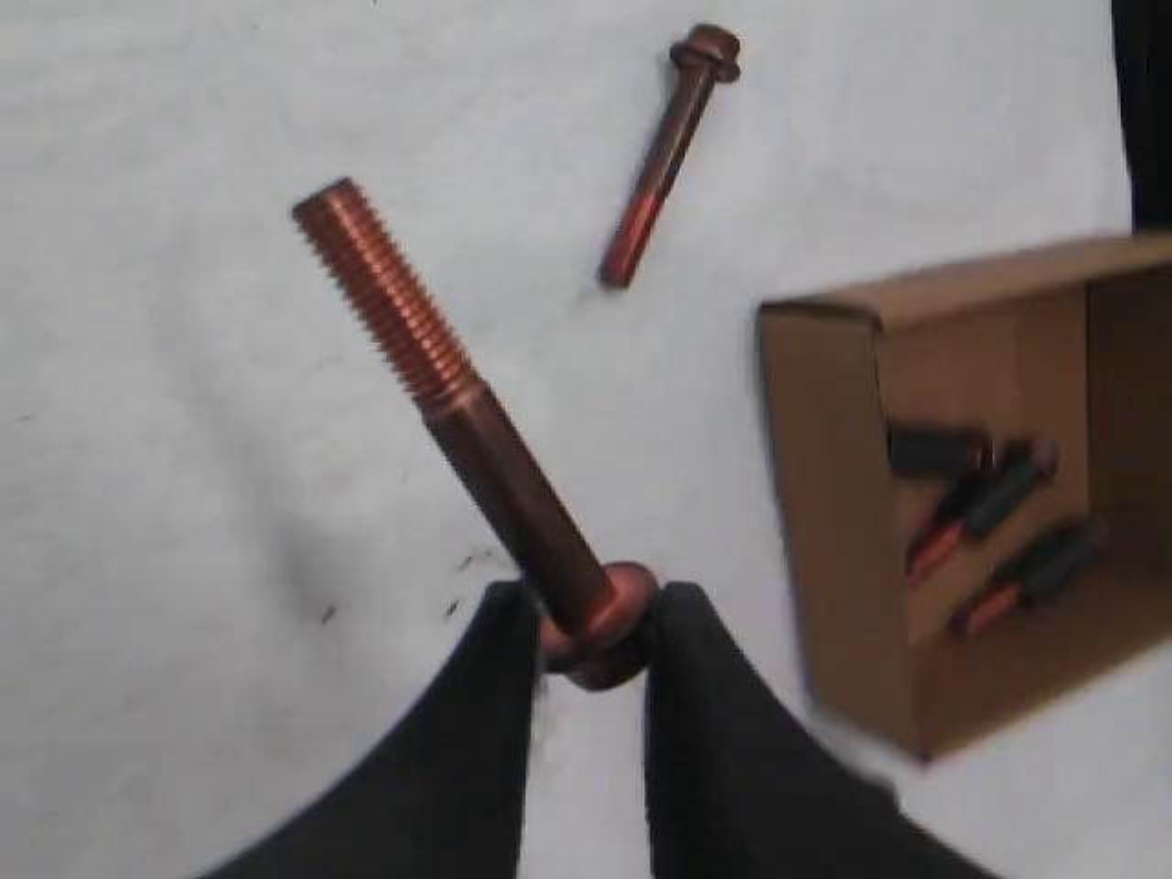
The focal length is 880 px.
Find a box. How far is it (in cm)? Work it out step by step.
Location: (826, 495)
Edges: (958, 264), (1025, 715)
Apparent span = sqrt((1025 - 958)^2 + (715 - 264)^2) = 456 px
True span ≈ 14.6 cm
Depth = focal length * true span / apparent span = 880 * 14.6 / 456 = 28.2 cm
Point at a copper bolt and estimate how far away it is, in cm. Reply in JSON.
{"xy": [475, 418], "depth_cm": 9.3}
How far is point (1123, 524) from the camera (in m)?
0.343
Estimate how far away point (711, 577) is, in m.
0.293
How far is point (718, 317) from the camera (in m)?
0.274
